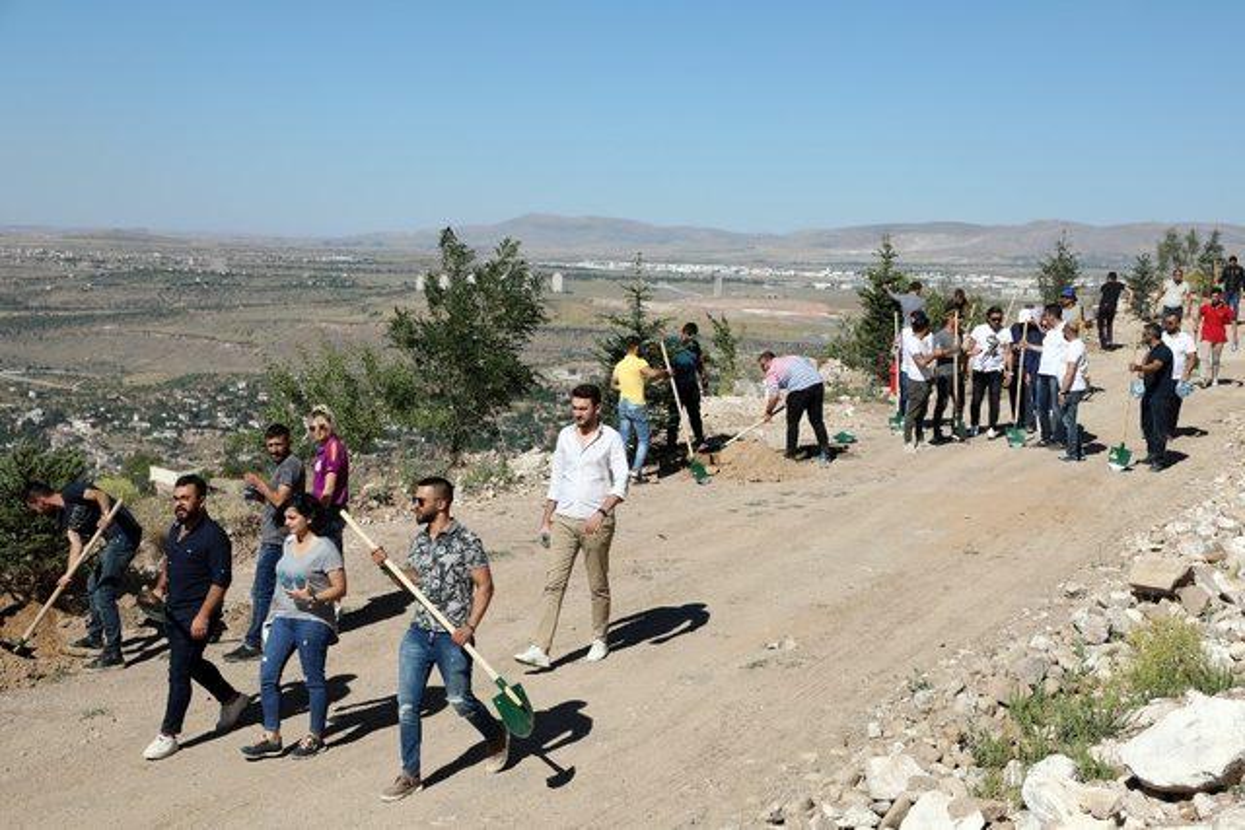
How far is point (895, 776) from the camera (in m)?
5.781
